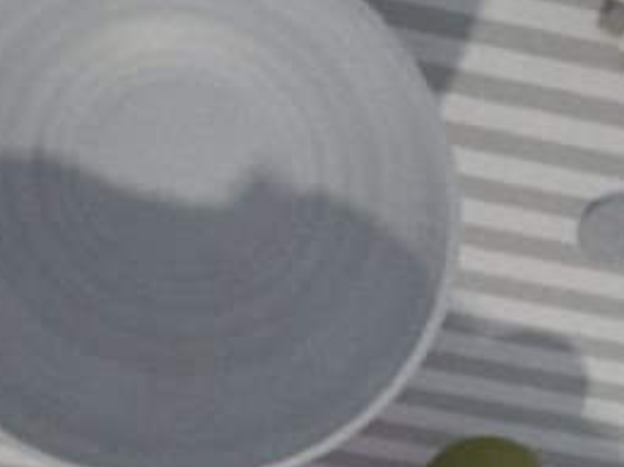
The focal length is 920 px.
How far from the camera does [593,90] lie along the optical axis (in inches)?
10.13

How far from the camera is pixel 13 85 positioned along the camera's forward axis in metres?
0.243

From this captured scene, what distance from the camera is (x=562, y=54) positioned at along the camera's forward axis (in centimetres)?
25.4

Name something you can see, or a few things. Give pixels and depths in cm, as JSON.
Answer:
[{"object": "coin", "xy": [613, 232], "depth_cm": 27.0}, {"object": "bowl", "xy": [152, 198], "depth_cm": 26.4}]

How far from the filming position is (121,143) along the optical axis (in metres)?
0.258

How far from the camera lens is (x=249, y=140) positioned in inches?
10.16

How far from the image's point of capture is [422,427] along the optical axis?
0.971 feet
